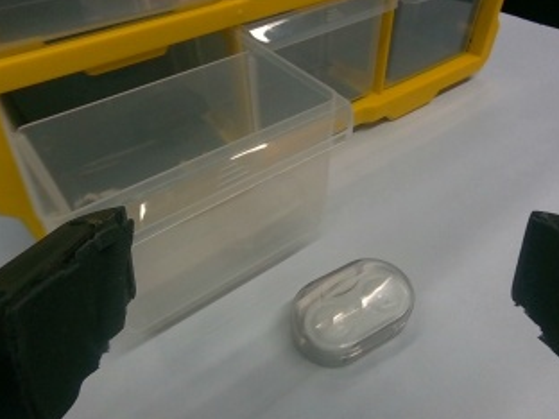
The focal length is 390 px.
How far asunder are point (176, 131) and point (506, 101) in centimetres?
29.3

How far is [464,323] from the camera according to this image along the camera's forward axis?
19.6 cm

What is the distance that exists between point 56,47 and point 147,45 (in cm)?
3.8

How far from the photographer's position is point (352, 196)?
0.265 meters

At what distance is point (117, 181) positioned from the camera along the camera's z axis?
198 millimetres

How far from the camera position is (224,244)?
17.7 centimetres

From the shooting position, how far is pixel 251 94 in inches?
8.37

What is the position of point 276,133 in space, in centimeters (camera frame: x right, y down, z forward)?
(-0.1, -2.8, 14.1)

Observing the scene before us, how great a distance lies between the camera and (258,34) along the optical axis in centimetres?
21.2

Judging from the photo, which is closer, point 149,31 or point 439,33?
point 149,31

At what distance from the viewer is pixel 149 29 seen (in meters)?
0.179

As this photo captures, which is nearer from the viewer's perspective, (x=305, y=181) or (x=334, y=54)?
(x=305, y=181)

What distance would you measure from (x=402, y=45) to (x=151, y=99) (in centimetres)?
20.4

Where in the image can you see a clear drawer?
(183, 163)

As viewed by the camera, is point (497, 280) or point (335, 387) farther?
point (497, 280)

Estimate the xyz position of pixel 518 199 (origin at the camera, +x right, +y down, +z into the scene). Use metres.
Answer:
(0.159, -0.007, 0.254)

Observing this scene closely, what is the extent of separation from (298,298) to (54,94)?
152mm

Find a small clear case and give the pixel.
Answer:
(352, 310)

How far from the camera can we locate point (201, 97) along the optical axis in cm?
19.8
